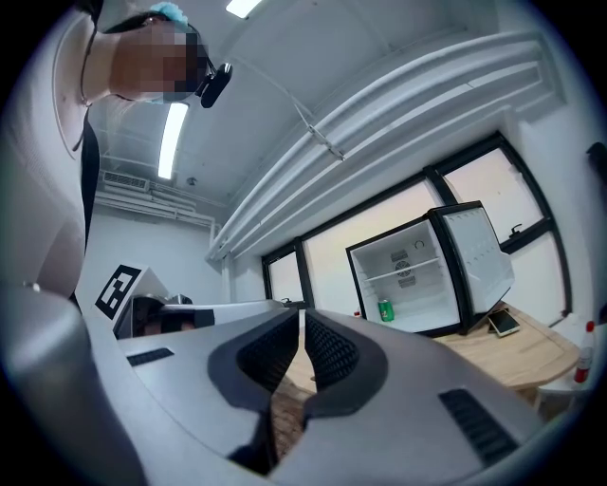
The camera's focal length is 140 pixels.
<question>What's the straight distance from the spot at pixel column 358, row 233 over to the shelf @ column 412, row 267? Use mm.</question>
<answer>906 millimeters</answer>
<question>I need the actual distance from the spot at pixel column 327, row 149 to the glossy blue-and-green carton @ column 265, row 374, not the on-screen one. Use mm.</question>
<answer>no glossy blue-and-green carton in view</answer>
<question>Guess how far the spot at pixel column 248, row 190 is from the lens. Use mm.</question>
<answer>2436 millimeters</answer>
